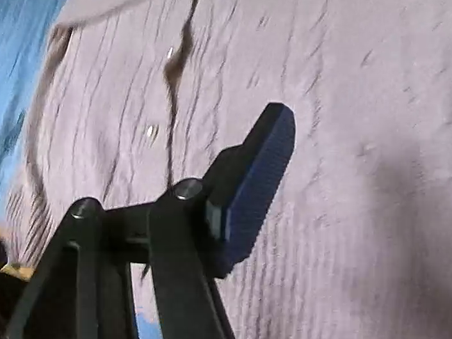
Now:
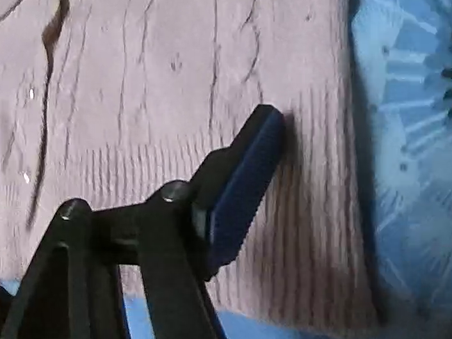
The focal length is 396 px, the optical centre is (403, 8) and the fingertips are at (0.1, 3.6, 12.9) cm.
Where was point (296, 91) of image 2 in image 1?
out of view
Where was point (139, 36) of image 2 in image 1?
[304, 108]
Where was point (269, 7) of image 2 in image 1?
out of view
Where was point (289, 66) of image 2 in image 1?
out of view
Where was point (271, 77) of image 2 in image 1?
out of view
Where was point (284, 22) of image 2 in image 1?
out of view
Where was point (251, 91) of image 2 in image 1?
out of view
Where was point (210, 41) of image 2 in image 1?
[405, 135]
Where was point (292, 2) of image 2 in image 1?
out of view
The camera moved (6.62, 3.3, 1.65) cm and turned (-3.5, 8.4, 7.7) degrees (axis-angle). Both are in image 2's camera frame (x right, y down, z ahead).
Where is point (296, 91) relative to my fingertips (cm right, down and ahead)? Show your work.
Match in image 1: out of view, so can't triangulate
Depth: about 13.7 cm
Right of the camera: about -3.8 cm
Down from the camera: about 3.0 cm
From the fingertips = (right, down, depth) - fingertips = (-3.8, 3.0, 13.7) - (0.1, 3.6, 12.9) = (-3.9, -0.6, 0.8) cm
Would the fingertips close on that exact spot? maybe
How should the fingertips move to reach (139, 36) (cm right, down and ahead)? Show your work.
Match in image 1: (304, 108)
Lens distortion: too large to triangulate
Depth: about 17.7 cm
Right of the camera: about -14.1 cm
Down from the camera: about 1.5 cm
From the fingertips = (right, down, depth) - fingertips = (-14.1, 1.5, 17.7) - (0.1, 3.6, 12.9) = (-14.2, -2.1, 4.8) cm
Would the fingertips close on that exact spot? no
